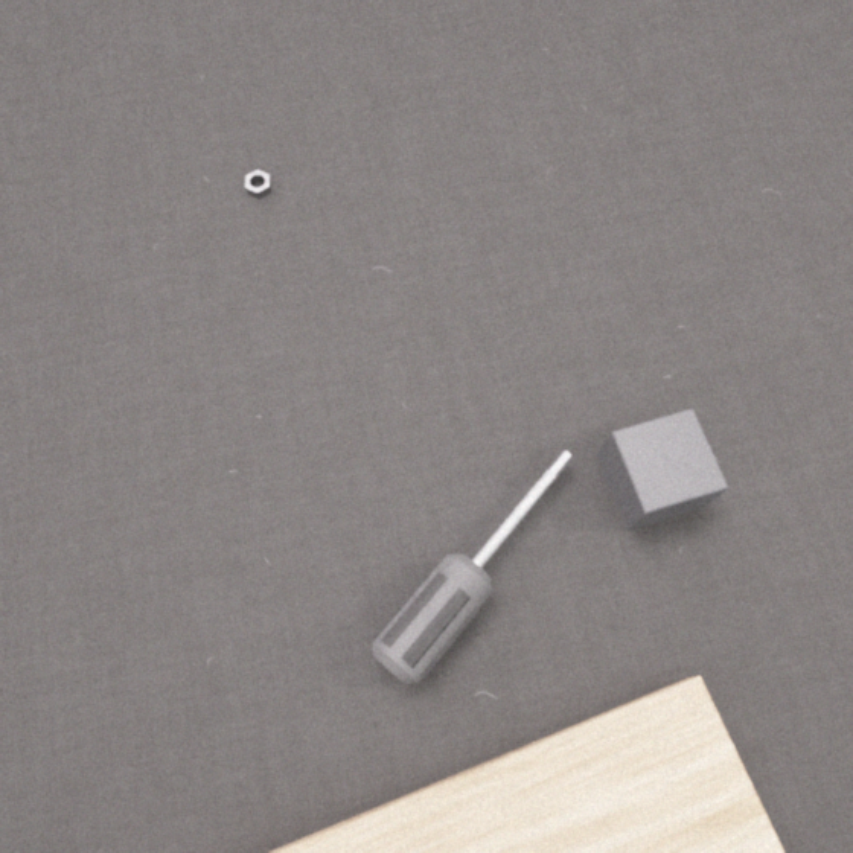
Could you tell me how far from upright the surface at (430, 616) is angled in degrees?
82
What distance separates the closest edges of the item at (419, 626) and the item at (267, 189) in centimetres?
16.2
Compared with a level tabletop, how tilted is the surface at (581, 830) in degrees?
0
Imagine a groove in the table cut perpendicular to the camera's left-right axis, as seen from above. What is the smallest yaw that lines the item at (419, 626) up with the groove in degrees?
41
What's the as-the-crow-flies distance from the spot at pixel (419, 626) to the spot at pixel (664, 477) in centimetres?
9.3
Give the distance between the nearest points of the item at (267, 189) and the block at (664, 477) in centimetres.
17.1
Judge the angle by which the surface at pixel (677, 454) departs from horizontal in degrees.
0
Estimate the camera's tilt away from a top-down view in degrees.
20
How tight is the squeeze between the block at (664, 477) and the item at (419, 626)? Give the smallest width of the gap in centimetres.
1.1
